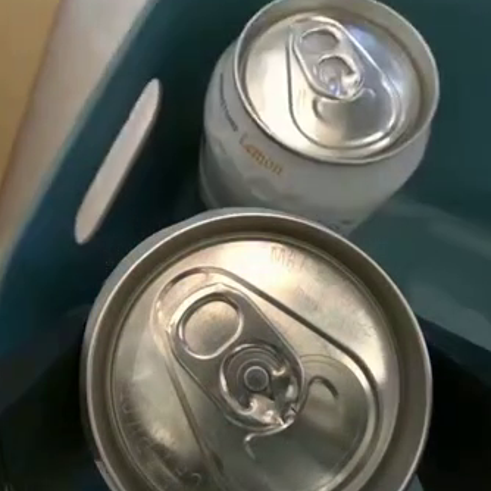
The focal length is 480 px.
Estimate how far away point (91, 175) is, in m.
0.135
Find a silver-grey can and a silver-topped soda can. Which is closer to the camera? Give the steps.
Silver-grey can: at (256, 369), depth: about 7.4 cm
Silver-topped soda can: at (321, 97), depth: about 11.6 cm
Depths: 7.4 < 11.6
Answer: silver-grey can
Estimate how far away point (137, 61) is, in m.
0.137
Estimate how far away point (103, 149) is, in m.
0.136
